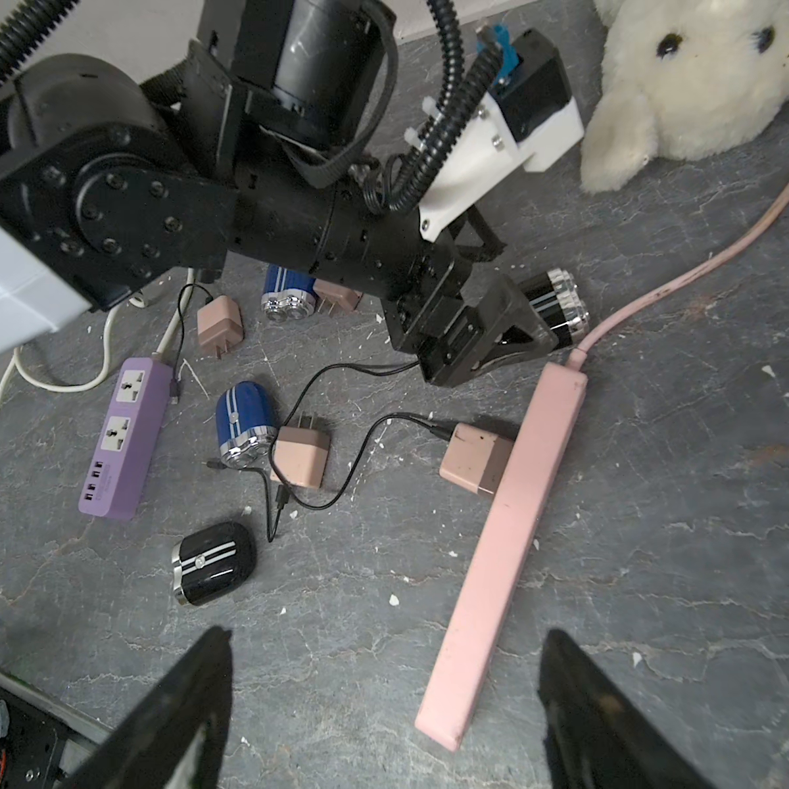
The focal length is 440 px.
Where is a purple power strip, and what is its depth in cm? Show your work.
Location: (118, 469)
Edges: (101, 431), (153, 446)
Size in the image = sqrt((153 - 101)**2 + (446 - 431)**2) = 54 px
Real size ~ 5.7 cm
Distance = focal length * real size / size in the image = 440 * 5.7 / 54 = 46.4 cm
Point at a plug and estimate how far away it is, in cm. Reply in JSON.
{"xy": [477, 455], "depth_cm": 30.9}
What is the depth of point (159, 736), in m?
0.06
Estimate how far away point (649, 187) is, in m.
0.35
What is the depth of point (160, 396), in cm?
48.0
